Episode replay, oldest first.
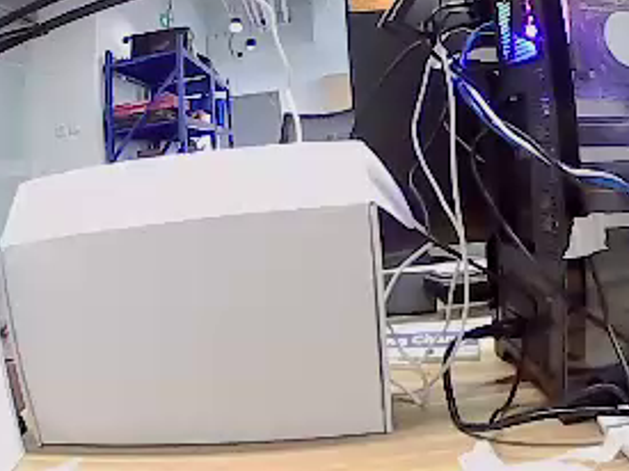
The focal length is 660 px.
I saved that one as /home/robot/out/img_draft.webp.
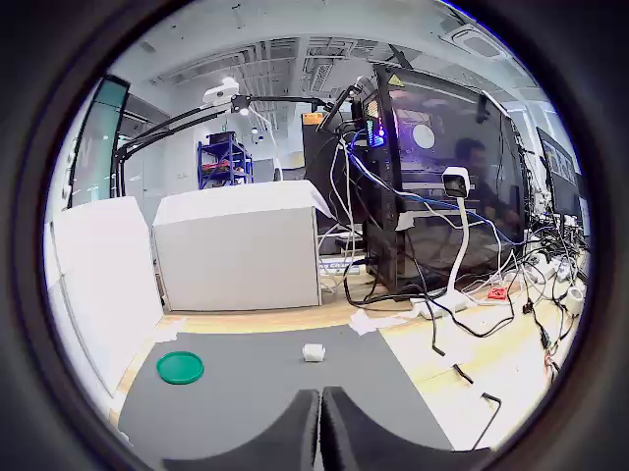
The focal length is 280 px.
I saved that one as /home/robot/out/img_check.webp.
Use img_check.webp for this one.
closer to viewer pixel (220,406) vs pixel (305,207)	pixel (220,406)
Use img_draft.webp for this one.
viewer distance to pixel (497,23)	55.1 cm
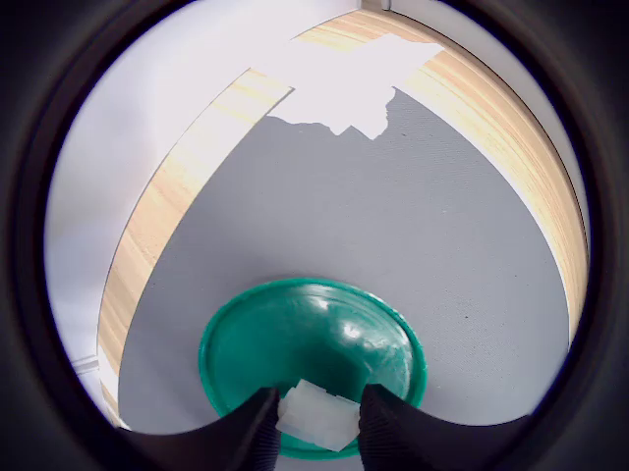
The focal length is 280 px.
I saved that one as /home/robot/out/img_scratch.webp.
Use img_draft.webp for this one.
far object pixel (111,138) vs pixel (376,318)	pixel (111,138)
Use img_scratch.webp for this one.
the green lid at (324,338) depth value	9.0 cm
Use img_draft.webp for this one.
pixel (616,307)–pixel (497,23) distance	27.7 cm
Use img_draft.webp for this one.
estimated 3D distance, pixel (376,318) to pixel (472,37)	28.6 cm
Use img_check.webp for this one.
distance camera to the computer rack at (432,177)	47.8 cm
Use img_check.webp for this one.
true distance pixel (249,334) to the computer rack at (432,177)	43.9 cm
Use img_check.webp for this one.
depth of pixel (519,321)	31.5 cm
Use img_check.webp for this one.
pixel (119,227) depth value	34.7 cm
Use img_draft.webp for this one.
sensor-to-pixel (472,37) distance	58.2 cm
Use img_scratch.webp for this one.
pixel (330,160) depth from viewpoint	9.8 cm
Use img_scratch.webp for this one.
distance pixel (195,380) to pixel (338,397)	6.3 cm
